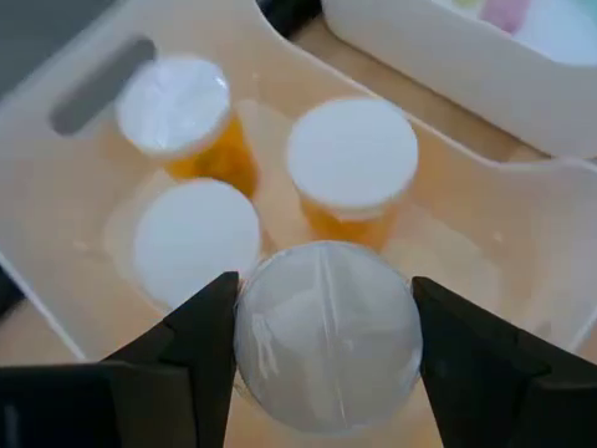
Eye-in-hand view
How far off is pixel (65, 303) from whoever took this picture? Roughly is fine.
6 inches.
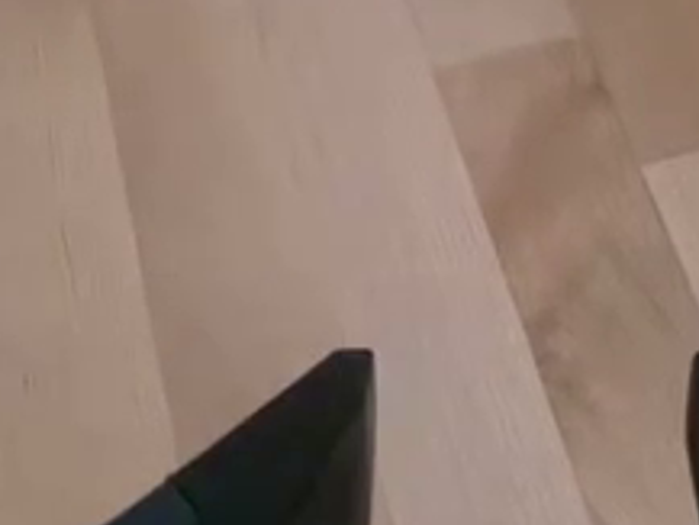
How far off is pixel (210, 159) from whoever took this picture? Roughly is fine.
12 inches.
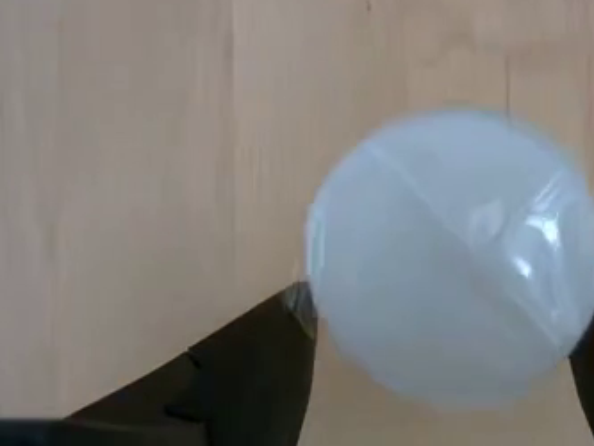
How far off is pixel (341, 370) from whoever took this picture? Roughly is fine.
6 inches.
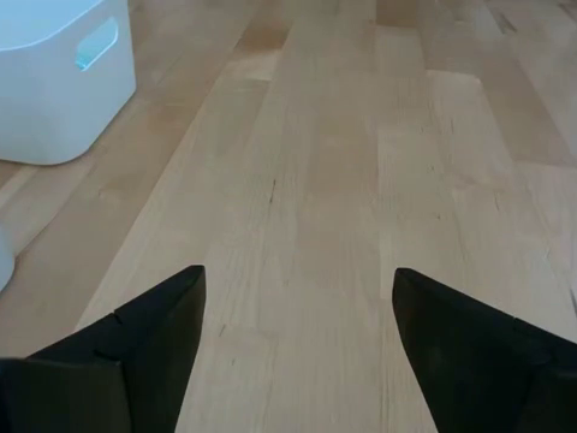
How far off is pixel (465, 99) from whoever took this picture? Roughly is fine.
13 inches.
